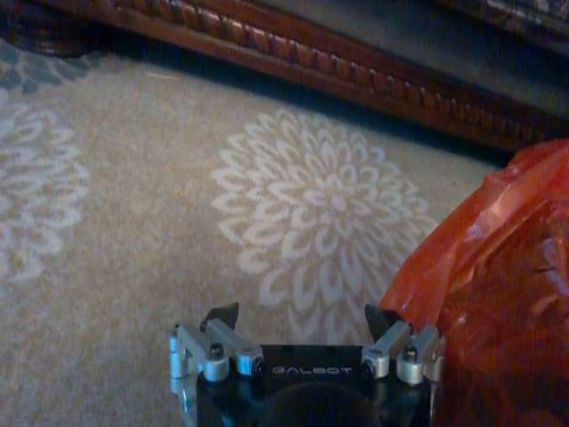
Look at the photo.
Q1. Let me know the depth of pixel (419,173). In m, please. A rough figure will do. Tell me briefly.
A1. Estimated at 0.67m.

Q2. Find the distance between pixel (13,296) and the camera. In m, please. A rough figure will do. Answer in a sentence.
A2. The depth is 0.29m.

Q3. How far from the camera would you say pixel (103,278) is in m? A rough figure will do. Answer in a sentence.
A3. Its depth is about 0.33m.

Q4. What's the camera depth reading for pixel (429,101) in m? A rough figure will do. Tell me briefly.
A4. 0.60m or so.

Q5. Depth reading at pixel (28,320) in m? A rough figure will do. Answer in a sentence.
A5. It's 0.29m away.

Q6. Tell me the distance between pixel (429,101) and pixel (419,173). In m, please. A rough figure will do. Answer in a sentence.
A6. They're about 0.12m apart.

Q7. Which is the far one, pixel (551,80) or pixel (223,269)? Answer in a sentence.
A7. That's pixel (551,80).

